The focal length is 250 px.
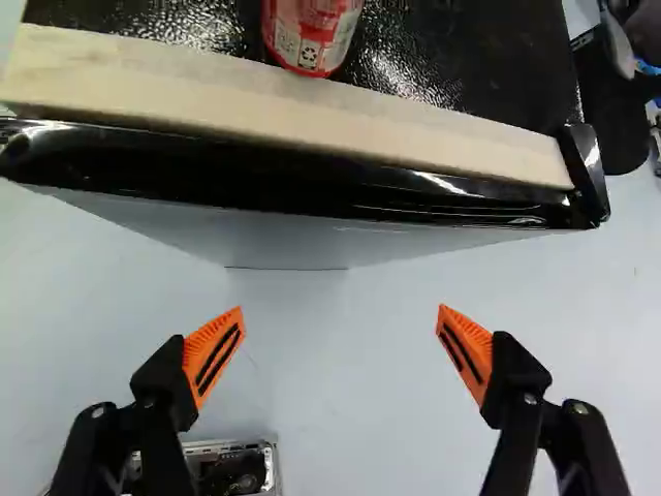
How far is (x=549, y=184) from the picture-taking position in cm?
23.1

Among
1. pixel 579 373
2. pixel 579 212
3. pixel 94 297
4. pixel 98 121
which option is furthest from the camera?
pixel 579 373

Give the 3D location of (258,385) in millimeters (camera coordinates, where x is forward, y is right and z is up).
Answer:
(861, -285, -448)

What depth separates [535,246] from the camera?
133.4 cm

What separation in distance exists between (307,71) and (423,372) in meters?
1.15

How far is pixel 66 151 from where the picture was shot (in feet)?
0.42

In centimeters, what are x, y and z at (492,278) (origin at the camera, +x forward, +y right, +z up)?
(121.9, 75.1, -10.2)

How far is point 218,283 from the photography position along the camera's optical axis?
0.84m

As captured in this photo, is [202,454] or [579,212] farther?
[202,454]

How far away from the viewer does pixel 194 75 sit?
5.64 inches

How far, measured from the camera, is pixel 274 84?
0.16 meters

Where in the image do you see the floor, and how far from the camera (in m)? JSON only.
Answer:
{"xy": [341, 393], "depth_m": 0.944}

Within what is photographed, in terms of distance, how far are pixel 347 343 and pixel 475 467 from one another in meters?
0.84

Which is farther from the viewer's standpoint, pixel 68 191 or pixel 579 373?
pixel 579 373

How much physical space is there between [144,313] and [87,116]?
843 mm

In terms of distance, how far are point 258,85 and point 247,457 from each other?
3.180 ft

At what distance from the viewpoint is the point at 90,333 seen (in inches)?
28.55

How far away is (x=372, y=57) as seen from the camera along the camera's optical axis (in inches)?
7.36

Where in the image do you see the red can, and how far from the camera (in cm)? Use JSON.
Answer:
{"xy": [311, 31], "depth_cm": 13.3}
